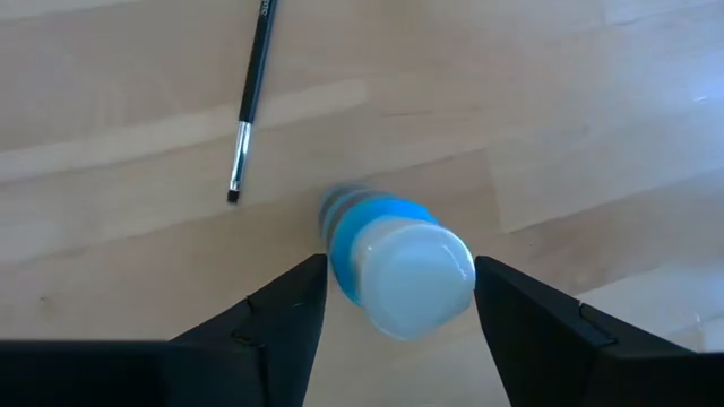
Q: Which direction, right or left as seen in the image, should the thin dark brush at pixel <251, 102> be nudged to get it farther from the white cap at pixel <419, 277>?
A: left
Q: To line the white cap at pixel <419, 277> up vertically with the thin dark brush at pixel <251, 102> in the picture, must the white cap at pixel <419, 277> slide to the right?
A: no
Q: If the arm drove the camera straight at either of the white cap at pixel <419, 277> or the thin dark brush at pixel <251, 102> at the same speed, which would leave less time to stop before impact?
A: the white cap
